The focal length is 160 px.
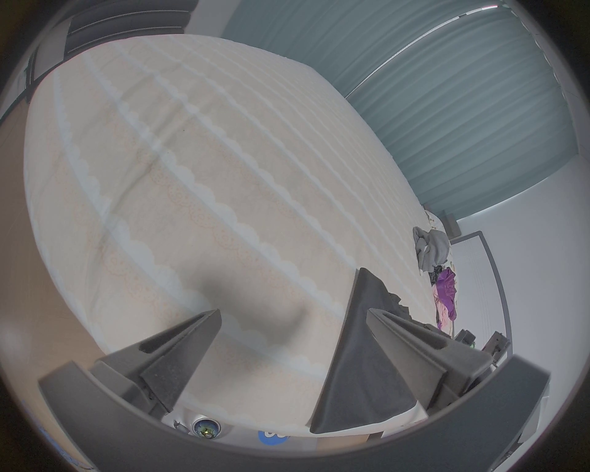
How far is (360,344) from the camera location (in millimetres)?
173

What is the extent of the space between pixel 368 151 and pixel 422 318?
24.90 inches

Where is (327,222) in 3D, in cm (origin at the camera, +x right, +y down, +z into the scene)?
(4.8, -2.0, 22.9)

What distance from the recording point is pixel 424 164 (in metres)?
1.16

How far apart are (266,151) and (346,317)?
0.809ft

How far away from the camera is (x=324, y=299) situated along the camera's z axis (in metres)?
0.18

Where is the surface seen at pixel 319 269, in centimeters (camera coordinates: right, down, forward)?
(3.1, 4.1, 19.0)

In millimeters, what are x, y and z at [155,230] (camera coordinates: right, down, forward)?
(-108, -4, 101)

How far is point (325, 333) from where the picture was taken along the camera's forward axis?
0.533 feet

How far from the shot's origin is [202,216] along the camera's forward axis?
0.13 meters

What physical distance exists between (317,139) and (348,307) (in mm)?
330

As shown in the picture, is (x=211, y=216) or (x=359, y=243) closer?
(x=211, y=216)

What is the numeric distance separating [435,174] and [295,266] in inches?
70.78

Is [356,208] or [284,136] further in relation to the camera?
[356,208]

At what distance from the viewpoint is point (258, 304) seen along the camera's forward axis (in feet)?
0.44

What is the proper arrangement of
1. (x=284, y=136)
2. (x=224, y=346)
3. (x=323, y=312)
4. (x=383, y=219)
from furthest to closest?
(x=383, y=219), (x=284, y=136), (x=323, y=312), (x=224, y=346)

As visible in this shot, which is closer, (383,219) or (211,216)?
(211,216)

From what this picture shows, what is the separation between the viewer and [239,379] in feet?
0.32

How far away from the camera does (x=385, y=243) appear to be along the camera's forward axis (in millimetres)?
339

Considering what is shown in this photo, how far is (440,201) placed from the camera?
1307 millimetres

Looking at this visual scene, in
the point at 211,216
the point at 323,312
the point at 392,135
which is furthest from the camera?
the point at 392,135

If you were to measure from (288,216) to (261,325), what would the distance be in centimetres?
12.1

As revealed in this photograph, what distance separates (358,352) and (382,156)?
890 mm
